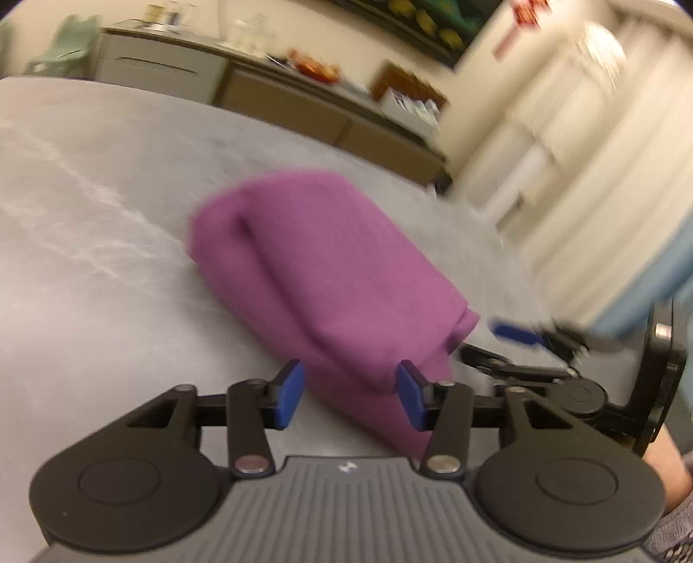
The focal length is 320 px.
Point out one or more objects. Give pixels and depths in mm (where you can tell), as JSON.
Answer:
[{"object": "long sideboard", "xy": [276, 103], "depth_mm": 1145}, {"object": "grey marble table", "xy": [87, 242], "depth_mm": 152}, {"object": "purple garment", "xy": [329, 276]}]

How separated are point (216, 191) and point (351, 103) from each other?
1.224 metres

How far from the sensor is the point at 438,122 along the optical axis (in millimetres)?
1764

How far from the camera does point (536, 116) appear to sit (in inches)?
54.50

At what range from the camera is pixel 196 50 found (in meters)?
0.898

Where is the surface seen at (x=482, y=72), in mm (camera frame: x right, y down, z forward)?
(814, -1333, 1518)

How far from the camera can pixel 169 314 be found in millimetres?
172

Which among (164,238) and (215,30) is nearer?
(164,238)

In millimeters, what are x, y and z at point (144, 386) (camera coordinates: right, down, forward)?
(-109, 52, 136)

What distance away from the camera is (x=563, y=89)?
1222 millimetres

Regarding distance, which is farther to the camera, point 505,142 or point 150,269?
point 505,142

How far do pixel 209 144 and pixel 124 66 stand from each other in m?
1.222

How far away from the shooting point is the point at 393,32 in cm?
122.4

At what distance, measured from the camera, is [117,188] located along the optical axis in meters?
0.197

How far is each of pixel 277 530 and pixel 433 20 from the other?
6.052 ft

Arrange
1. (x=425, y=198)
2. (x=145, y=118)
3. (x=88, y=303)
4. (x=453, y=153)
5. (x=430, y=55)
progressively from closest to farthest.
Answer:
1. (x=88, y=303)
2. (x=145, y=118)
3. (x=425, y=198)
4. (x=430, y=55)
5. (x=453, y=153)

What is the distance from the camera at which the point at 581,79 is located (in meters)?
1.125

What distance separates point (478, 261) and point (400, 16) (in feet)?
4.830
